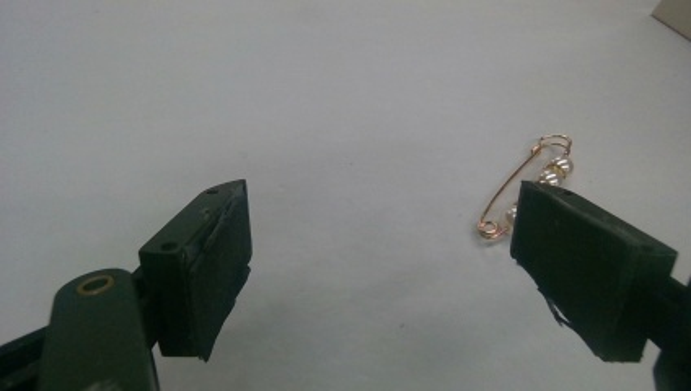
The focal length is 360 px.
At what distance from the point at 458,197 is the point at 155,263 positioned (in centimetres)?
12.5

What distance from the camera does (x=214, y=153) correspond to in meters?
0.16

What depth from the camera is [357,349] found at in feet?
0.38

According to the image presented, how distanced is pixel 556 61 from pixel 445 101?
99 mm

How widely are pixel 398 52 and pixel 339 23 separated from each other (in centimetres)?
4.7

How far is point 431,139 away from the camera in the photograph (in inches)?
6.87

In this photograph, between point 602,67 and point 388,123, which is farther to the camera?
point 602,67

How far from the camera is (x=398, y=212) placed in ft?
0.48

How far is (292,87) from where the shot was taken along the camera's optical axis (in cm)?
18.8

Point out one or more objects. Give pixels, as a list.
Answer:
- pin (551, 176)

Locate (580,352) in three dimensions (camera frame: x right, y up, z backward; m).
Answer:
(0.081, -0.054, -0.120)

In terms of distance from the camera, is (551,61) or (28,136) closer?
(28,136)

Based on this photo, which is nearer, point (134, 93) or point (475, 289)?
point (475, 289)

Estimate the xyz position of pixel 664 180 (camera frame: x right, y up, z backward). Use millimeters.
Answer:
(158, 8, -174)

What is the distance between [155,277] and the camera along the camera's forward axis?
0.06m

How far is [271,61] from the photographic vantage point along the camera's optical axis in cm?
20.1

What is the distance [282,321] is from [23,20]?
0.24 meters

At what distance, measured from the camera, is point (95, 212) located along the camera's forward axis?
0.445 feet
